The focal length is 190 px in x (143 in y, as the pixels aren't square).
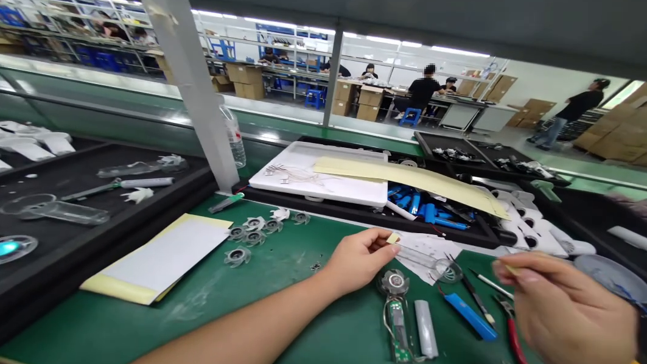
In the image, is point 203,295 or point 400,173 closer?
point 203,295

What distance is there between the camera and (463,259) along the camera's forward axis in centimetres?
32.5

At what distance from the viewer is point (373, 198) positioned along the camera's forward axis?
0.362 metres

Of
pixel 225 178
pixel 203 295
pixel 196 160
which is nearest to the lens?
pixel 203 295

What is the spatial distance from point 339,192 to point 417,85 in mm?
4030

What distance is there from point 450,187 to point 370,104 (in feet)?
12.033

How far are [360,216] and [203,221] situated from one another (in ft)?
0.933

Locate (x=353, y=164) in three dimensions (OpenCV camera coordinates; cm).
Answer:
(7.4, -5.6, 45.7)

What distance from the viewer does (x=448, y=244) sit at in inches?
13.67

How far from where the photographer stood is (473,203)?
0.400 m

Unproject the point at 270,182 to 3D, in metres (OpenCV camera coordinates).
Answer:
(-0.104, 0.001, 0.407)

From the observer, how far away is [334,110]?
3.459 metres

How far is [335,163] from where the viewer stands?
460 millimetres

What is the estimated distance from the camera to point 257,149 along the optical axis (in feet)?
2.739

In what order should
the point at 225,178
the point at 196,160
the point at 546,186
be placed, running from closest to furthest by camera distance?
the point at 225,178 < the point at 196,160 < the point at 546,186

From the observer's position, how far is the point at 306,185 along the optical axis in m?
0.399

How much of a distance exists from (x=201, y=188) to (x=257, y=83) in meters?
4.659

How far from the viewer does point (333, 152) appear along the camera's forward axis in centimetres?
51.8

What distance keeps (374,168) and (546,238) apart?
44.4 cm

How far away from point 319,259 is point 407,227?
0.185 meters

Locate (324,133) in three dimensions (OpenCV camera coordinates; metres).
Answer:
(0.009, -0.325, 0.969)

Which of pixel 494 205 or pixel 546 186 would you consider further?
pixel 546 186
